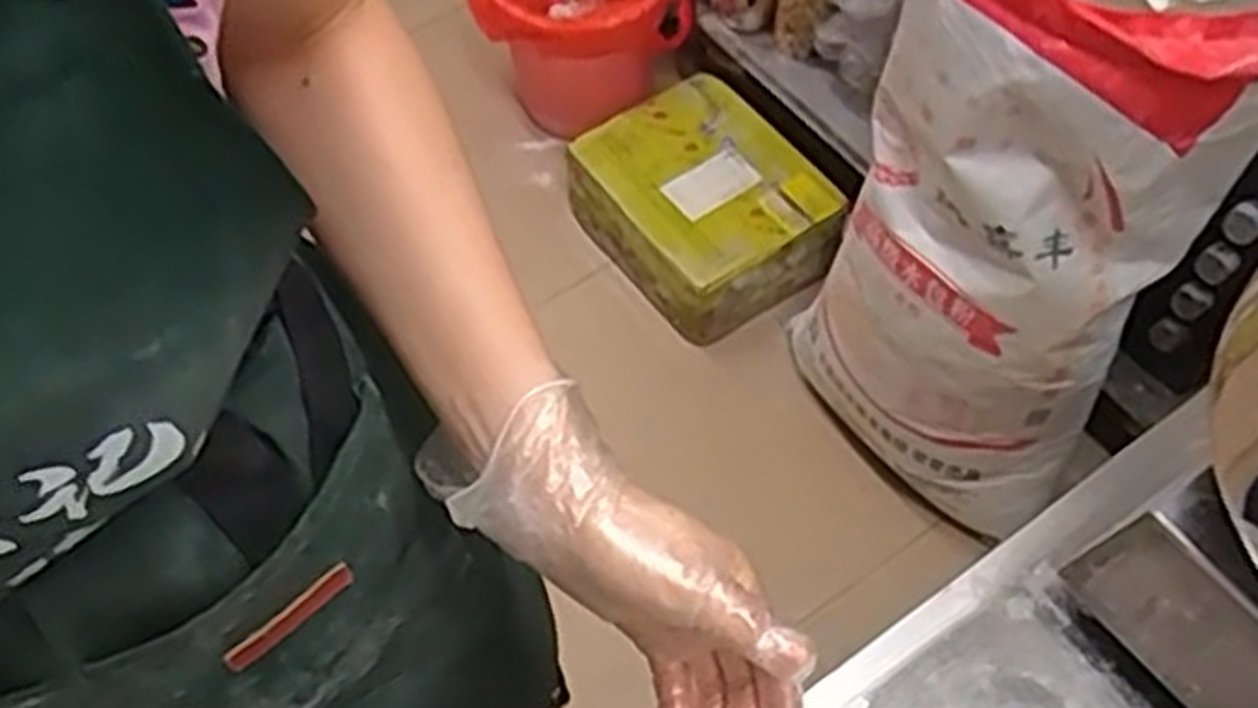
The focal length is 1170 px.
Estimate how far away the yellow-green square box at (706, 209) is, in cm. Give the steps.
Edge pixels: (622, 112), (793, 295)
True size: about 36.1 cm
Apparent size = sqrt((793 - 622)^2 + (295 - 112)^2) = 250 px
Distance from the camera = focal length * true size / apparent size = 1170 * 36.1 / 250 = 168.9 cm
